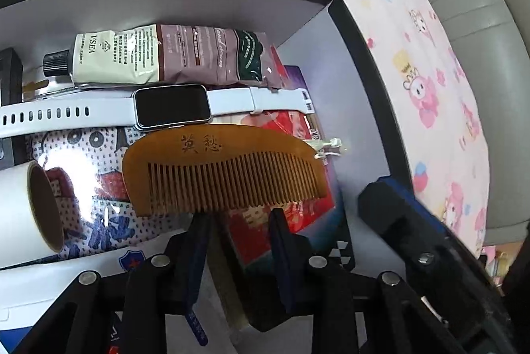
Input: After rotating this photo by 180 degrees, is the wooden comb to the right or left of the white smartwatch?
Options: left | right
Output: left
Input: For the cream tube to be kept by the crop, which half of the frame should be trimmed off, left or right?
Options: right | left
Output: right
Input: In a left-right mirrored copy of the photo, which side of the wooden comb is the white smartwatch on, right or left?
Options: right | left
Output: right
